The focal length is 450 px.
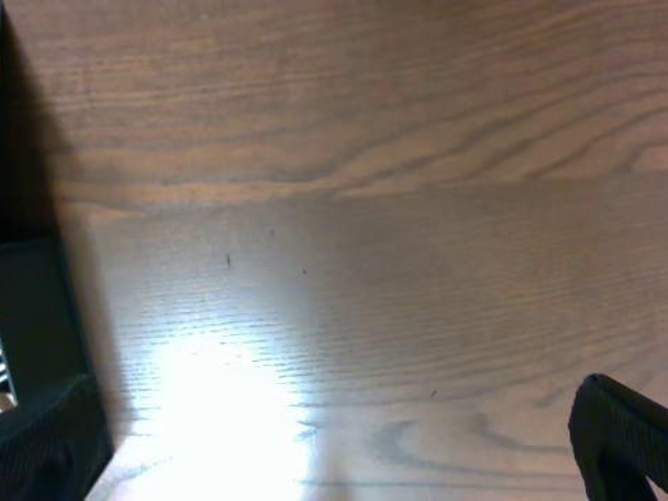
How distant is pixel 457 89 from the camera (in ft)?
1.077

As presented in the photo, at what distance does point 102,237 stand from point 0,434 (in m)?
0.296

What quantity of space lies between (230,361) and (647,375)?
331 millimetres

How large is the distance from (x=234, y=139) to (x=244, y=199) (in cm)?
4.3

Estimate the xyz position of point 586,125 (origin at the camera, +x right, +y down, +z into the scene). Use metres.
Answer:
(0.185, -0.092, 0.338)

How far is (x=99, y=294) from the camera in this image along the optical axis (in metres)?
0.332

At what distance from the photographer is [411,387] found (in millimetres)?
357

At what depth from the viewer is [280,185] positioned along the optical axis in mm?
330

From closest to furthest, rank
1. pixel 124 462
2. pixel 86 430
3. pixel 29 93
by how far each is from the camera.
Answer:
pixel 86 430
pixel 29 93
pixel 124 462

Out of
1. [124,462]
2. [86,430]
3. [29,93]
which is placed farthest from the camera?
[124,462]

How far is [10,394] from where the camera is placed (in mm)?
322

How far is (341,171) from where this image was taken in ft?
1.086

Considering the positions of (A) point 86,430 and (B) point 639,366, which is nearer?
(A) point 86,430

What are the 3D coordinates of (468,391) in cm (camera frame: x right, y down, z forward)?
(10.6, 11.1, 36.1)

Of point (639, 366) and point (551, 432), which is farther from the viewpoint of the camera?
point (639, 366)

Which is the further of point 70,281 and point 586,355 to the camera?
point 586,355

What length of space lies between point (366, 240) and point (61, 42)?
0.259 m

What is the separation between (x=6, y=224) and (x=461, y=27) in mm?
361

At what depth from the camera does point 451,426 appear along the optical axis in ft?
1.195

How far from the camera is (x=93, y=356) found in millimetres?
339

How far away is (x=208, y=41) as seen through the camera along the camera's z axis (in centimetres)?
31.3

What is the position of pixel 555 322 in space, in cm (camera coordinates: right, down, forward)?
(17.2, 5.6, 35.7)

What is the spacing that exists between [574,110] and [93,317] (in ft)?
1.278
